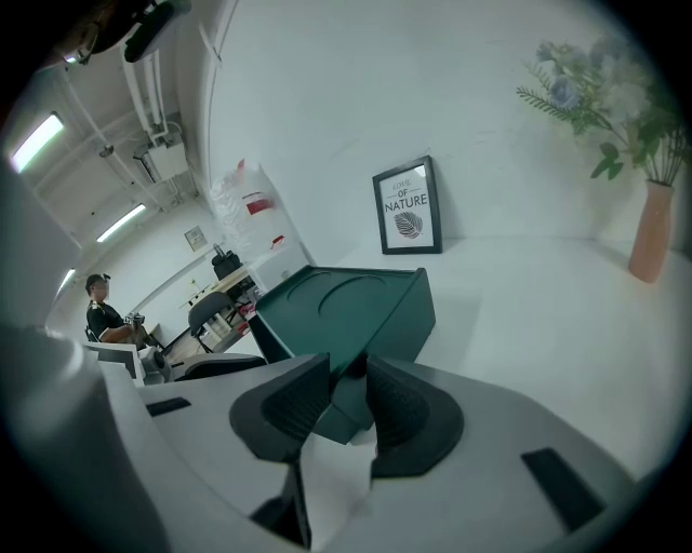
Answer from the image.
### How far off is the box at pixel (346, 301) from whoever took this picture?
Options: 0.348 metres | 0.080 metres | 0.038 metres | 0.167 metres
0.167 metres

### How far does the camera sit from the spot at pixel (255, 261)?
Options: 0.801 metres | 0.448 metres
0.801 metres

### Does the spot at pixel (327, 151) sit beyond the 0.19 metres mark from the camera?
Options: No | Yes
Yes

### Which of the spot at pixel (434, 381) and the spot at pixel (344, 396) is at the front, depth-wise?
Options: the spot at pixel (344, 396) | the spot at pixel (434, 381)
the spot at pixel (434, 381)

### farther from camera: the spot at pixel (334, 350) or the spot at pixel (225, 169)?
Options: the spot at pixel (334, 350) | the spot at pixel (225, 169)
the spot at pixel (225, 169)

